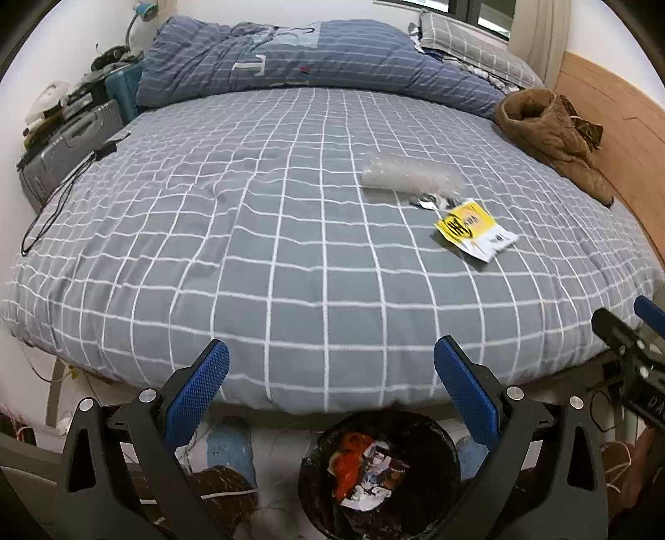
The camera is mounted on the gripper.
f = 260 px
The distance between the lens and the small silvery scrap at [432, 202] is 0.308 metres.
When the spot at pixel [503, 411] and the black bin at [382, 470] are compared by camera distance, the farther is the black bin at [382, 470].
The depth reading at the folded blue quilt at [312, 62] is 0.655 metres.
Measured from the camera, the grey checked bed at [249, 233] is 0.251 metres away.
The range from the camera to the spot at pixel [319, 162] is 0.362 metres.
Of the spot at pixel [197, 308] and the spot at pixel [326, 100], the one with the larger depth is the spot at pixel [326, 100].
